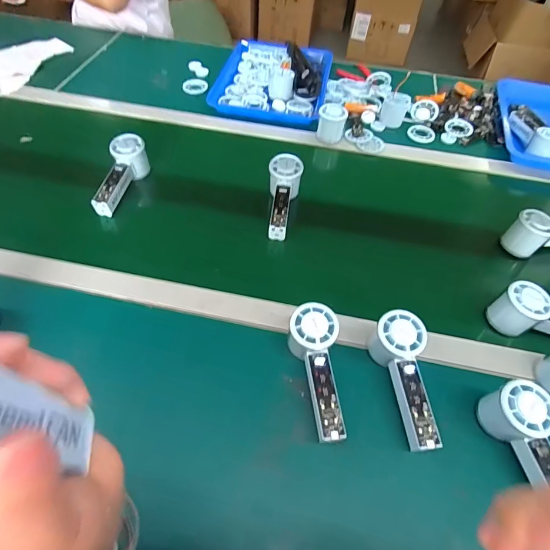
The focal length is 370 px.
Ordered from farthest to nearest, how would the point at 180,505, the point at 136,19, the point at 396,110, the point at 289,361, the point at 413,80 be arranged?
the point at 136,19, the point at 413,80, the point at 396,110, the point at 289,361, the point at 180,505

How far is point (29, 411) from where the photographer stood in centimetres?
13.1

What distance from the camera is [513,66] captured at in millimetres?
2233

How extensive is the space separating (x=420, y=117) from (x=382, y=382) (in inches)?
24.94

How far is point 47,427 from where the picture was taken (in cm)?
14.1

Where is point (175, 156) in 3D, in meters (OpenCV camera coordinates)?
(-0.204, -0.243, 0.755)

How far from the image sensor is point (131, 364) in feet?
1.450

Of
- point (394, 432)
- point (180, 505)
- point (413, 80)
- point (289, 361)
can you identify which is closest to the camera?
point (180, 505)

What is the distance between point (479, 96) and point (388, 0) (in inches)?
77.22

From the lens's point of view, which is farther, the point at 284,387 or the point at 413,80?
the point at 413,80

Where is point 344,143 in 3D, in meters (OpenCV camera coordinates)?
(0.145, -0.275, 0.769)

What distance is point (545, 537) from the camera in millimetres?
133

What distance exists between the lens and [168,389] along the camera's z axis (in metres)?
0.434

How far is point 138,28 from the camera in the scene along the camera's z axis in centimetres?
117.4

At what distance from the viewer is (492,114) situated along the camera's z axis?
0.824 m

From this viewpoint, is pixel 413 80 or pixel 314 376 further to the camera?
pixel 413 80

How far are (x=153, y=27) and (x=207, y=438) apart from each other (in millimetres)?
1300

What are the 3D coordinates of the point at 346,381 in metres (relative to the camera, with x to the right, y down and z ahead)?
(0.090, 0.134, 0.465)

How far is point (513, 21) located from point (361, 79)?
1.999 m

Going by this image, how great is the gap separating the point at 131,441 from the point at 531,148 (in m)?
0.876

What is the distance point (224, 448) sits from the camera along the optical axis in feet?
1.377

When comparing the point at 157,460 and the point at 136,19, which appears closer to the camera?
the point at 157,460

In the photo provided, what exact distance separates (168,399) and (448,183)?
71.1cm
